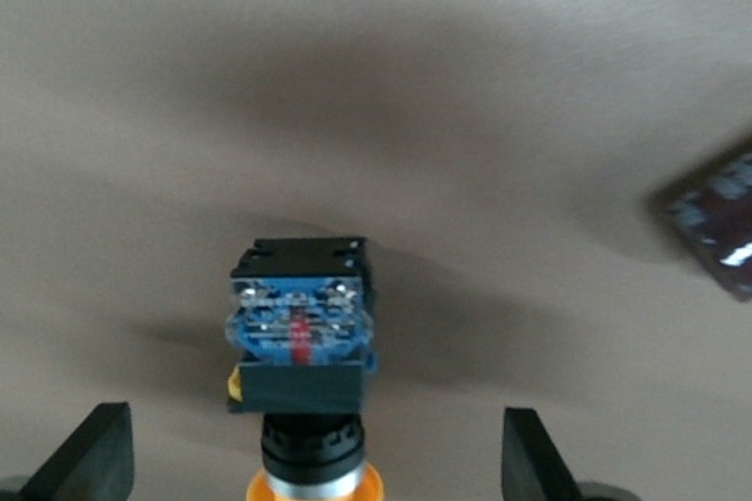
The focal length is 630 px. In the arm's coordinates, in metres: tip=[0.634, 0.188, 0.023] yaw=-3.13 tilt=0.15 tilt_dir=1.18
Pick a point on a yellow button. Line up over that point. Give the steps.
Yellow button: pixel (310, 410)
Where the gripper would land: (323, 419)
Error right in the image ≈ -0.003 m
Error up in the image ≈ 0.002 m
Image right, in the arm's axes = (cos(yaw), sin(yaw)) = (cos(-3.13), sin(-3.13)) = (-1.000, -0.012)
Image up, in the arm's axes = (-sin(yaw), cos(yaw)) = (0.012, -1.000)
Move = error right × image right + error up × image up = -0.003 × (-1.000, -0.012) + 0.002 × (0.012, -1.000) = (0.003, -0.002) m
New position = tip + move = (0.634, 0.188) + (0.003, -0.002) = (0.637, 0.186) m
Length of the move = √(0.003² + (-0.002)²) = 0.004 m
Already lined up (within 0.02 m)? 0.004 < 0.02, so yes
